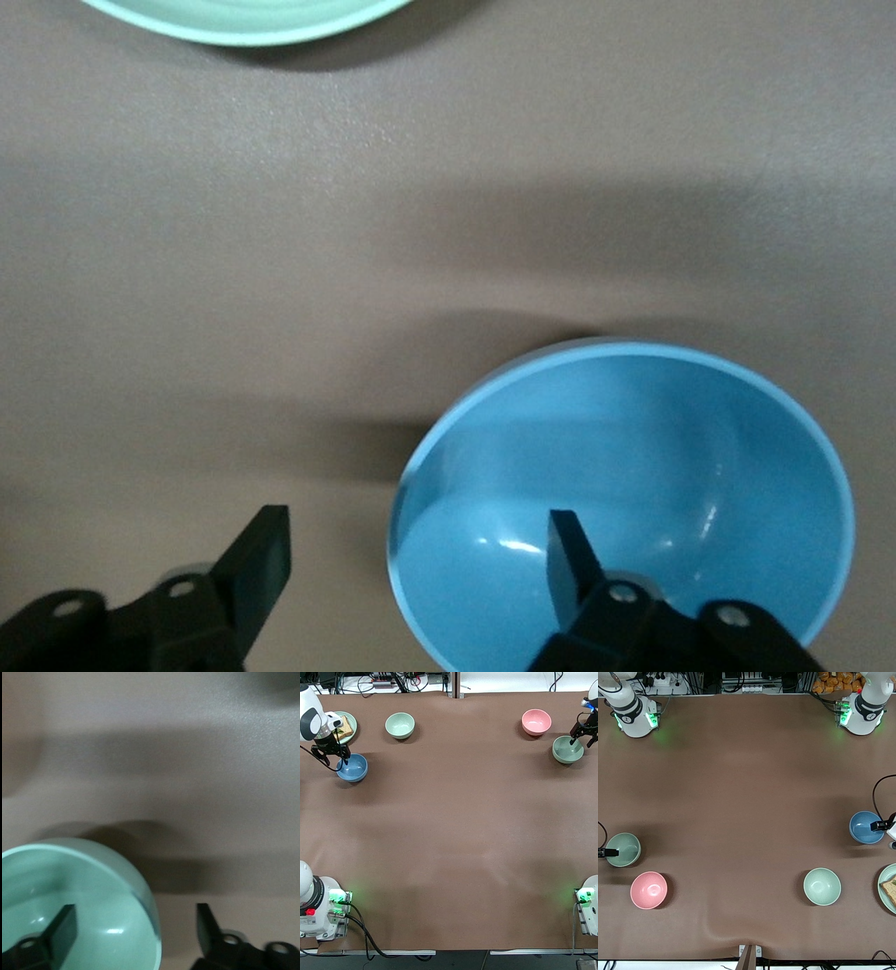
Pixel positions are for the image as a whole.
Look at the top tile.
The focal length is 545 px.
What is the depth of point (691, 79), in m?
0.170
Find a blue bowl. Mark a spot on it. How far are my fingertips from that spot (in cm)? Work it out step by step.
Where the fingertips would meet: pixel (417, 547), depth: about 16.4 cm
Blue bowl: pixel (644, 475), depth: about 20.7 cm
Ahead = object depth - fingertip depth = 20.7 - 16.4 = 4.3 cm
Right of the fingertips: about 8.4 cm
Down from the fingertips: about -1.1 cm
Total distance = sqrt(ahead^2 + right^2 + down^2) = sqrt(4.3^2 + 8.4^2 + (-1.1)^2) = 9.5 cm
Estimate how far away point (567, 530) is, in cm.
14.0
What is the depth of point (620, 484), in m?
0.208
